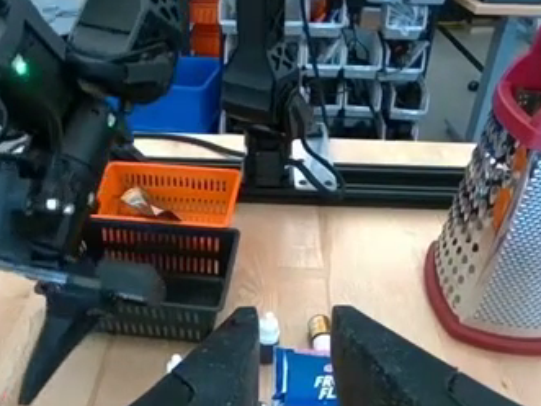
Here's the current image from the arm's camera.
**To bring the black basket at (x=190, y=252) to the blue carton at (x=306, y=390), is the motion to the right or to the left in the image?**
right

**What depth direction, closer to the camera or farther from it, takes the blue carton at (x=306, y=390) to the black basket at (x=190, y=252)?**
farther

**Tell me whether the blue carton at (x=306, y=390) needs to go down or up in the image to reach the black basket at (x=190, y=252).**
up

